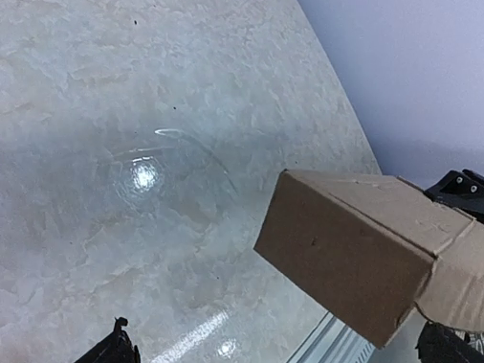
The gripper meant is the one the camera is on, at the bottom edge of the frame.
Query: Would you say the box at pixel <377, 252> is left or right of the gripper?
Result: To reach the box at pixel <377, 252>, the hand has to go right.
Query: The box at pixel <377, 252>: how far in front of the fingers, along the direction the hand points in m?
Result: The forward offset of the box at pixel <377, 252> from the gripper's fingertips along the approach axis is 0.051 metres.
